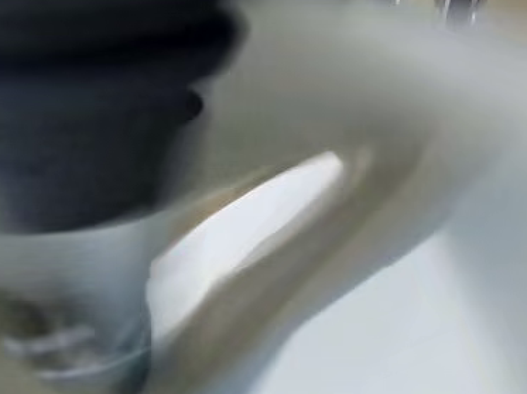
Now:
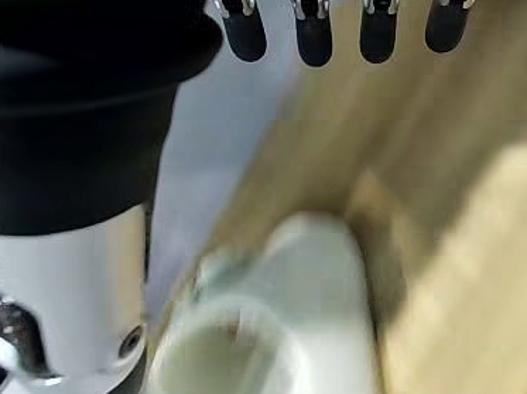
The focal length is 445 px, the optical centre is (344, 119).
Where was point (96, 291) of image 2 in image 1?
moved
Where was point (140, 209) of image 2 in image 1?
on the gripper
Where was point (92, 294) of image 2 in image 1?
moved
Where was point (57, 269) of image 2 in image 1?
moved
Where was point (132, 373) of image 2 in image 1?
on the gripper
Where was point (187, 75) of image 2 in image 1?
on the gripper
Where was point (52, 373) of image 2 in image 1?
on the gripper
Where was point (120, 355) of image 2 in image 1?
on the gripper
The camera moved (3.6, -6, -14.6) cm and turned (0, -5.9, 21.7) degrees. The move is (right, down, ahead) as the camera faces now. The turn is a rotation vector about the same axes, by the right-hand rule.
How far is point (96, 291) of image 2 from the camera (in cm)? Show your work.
Match in image 1: it moved, so can't triangulate
Depth ≈ 6.8 cm
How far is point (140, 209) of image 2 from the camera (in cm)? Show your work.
Match in image 1: it moves with the camera, so can't triangulate
Depth ≈ 6.8 cm
